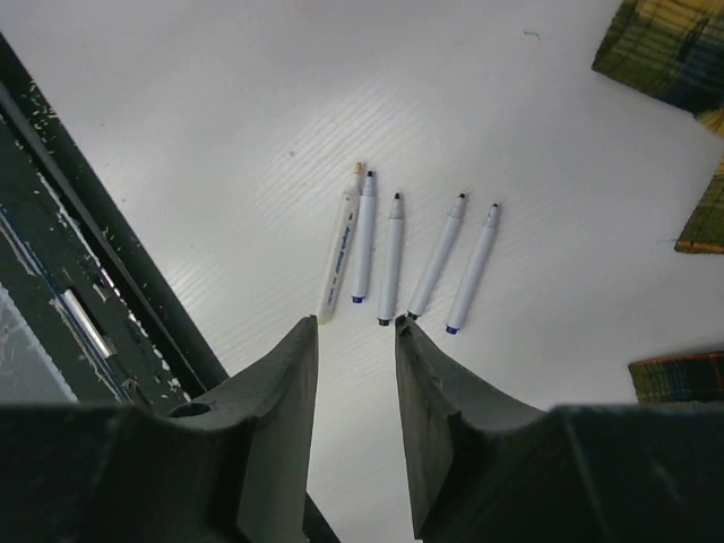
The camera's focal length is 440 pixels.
What's the depth of point (476, 472) in this frame? Roughly is fine. Say it as you would aloud. -> five centimetres
Please estimate how far point (32, 226) lies from point (101, 367). Roughly is fine. Say it as you would aloud. -> fourteen centimetres
Estimate the distance from the camera to point (110, 210). Roughly is fine. Say it as you would aloud. -> thirty-eight centimetres
